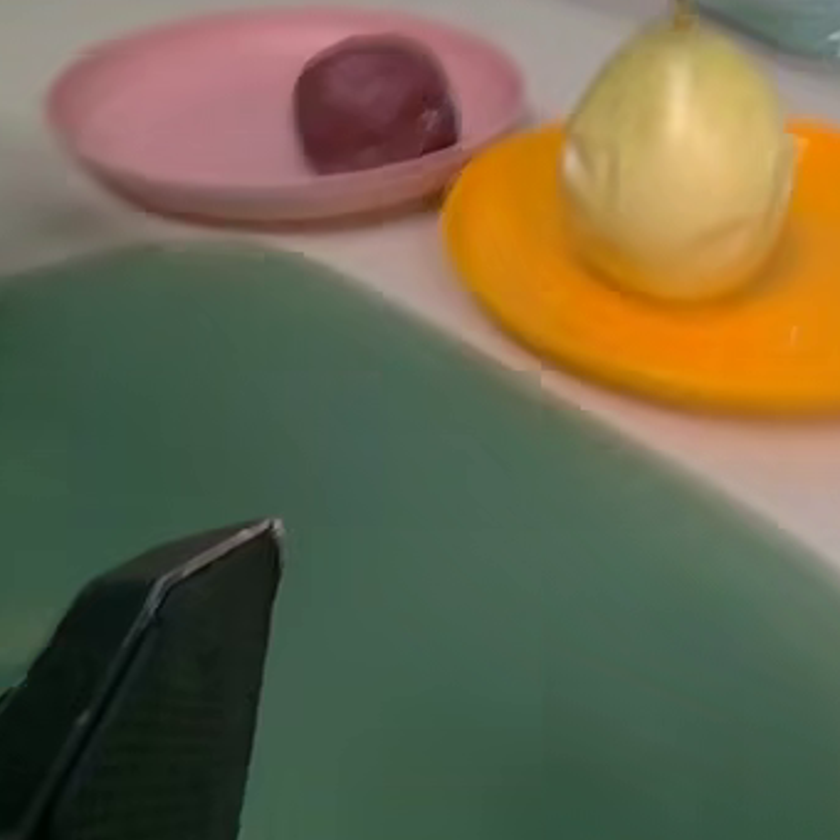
- If a crop mistakenly cut the yellow pear out of the photo, which half was kept, left or right?
- left
- Asked to hand over the right-hand one of the two as seen in the picture, which would you give, the fruit @ (374, 100) or the yellow pear?
- the yellow pear
